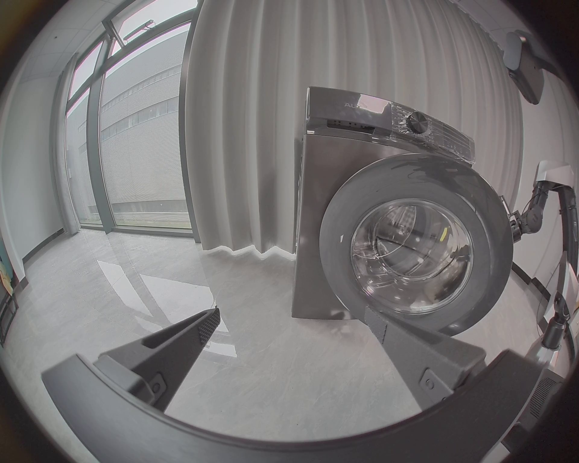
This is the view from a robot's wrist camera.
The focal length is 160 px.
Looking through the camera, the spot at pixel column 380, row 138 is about 32 cm away.
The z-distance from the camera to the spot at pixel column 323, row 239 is 42 cm.
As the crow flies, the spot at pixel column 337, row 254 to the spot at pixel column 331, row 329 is 41 cm.
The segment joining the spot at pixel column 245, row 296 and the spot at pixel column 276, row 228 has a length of 48 cm.
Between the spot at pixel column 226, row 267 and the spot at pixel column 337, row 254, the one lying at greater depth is the spot at pixel column 226, row 267.
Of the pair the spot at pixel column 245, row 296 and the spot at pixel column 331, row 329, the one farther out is the spot at pixel column 245, row 296.
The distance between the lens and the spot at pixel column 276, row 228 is 106 cm.
